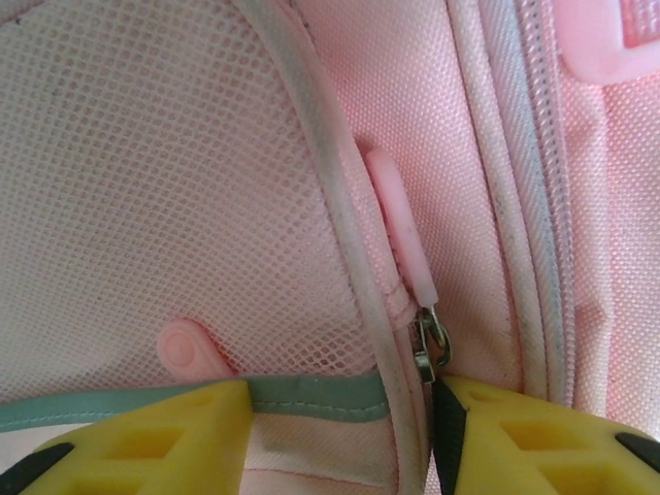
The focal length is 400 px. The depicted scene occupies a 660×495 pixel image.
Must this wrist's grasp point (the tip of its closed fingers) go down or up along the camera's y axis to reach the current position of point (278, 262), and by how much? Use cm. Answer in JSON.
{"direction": "up", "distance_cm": 3.2}

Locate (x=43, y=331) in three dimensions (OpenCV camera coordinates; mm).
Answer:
(-73, 21, 100)

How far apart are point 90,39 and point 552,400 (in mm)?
111

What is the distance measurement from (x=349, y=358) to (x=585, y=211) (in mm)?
52

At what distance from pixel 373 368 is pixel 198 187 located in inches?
1.93

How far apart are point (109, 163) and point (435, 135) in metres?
0.064

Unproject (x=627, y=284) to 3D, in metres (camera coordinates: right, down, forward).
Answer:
(0.057, 0.007, 0.077)

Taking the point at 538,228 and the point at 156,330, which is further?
the point at 156,330

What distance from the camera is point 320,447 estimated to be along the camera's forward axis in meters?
0.088

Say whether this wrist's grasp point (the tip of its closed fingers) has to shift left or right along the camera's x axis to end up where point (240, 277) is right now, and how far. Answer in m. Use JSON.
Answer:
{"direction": "left", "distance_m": 0.020}

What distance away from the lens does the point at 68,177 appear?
0.271 feet

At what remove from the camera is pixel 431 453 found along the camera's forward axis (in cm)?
8.9

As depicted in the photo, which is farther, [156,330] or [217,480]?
[156,330]

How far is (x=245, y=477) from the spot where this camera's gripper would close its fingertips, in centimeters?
3.3

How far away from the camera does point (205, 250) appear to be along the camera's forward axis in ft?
0.268

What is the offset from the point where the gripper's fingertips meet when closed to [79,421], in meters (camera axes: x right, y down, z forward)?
(-0.069, 0.011, 0.011)

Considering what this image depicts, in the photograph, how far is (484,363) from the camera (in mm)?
83

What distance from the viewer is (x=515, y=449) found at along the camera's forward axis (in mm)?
61

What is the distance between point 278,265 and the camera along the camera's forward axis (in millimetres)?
77

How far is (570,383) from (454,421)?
0.026m

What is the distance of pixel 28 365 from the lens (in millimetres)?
106

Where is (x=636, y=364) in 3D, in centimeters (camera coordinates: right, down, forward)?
(6.2, 2.4, 8.1)

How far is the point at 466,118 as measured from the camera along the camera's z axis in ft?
0.226

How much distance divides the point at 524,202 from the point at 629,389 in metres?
0.049
